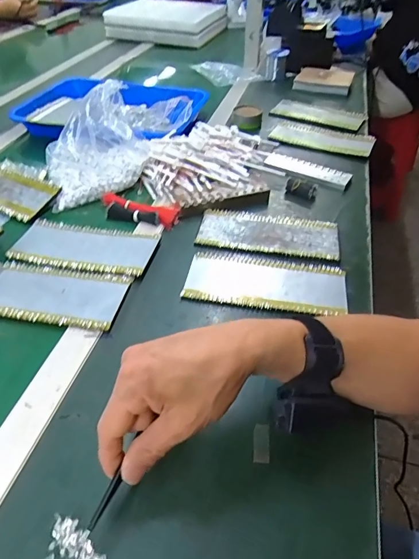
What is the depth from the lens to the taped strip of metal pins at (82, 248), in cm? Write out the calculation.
Opposite edges: (18, 239), (150, 260)
Real span parallel to the image plane ≈ 18.9 cm
Apparent span = √((150 − 18)² + (260 − 239)²) = 134 px
Focal length ≈ 400 px
Depth = focal length × real span ÷ apparent span = 400 × 18.9 ÷ 134 = 56.4 cm
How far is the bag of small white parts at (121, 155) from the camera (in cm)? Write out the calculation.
Opposite edges: (53, 210), (191, 102)
Real span parallel to the image plane ≈ 30.4 cm
Apparent span = √((191 − 53)² + (210 − 102)²) = 175 px
Depth = focal length × real span ÷ apparent span = 400 × 30.4 ÷ 175 = 69.5 cm
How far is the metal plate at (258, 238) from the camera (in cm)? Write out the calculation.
Opposite edges: (199, 226), (338, 242)
Real span parallel to the image plane ≈ 20.6 cm
Apparent span = √((338 − 199)² + (242 − 226)²) = 140 px
Depth = focal length × real span ÷ apparent span = 400 × 20.6 ÷ 140 = 58.9 cm
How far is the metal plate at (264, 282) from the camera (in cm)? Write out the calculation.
Opposite edges: (188, 272), (346, 294)
Real span parallel to the image plane ≈ 20.5 cm
Apparent span = √((346 − 188)² + (294 − 272)²) = 160 px
Depth = focal length × real span ÷ apparent span = 400 × 20.5 ÷ 160 = 51.2 cm
